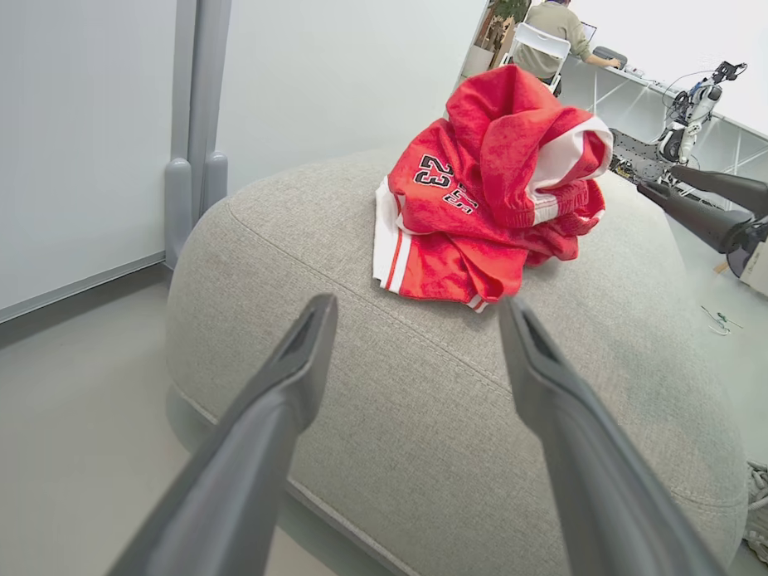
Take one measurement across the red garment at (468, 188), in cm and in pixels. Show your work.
Real size ~ 18.1 cm
Opposite edges: (407, 148), (575, 257)
Apparent size = sqrt((575 - 407)**2 + (257 - 148)**2) = 200 px
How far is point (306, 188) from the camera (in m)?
0.402
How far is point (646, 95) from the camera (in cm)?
317.4
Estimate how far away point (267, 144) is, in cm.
74.6
